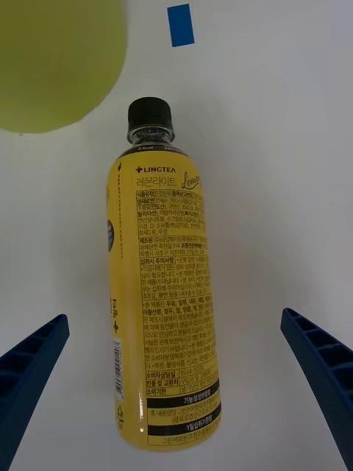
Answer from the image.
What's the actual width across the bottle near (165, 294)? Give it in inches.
2.3 inches
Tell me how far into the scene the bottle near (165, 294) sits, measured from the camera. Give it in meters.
0.154 meters
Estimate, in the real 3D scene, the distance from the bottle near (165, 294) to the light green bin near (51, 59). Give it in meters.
0.157 meters
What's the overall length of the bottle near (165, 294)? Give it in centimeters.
20.4 centimeters
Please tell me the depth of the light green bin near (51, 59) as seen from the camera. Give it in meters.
0.174 meters
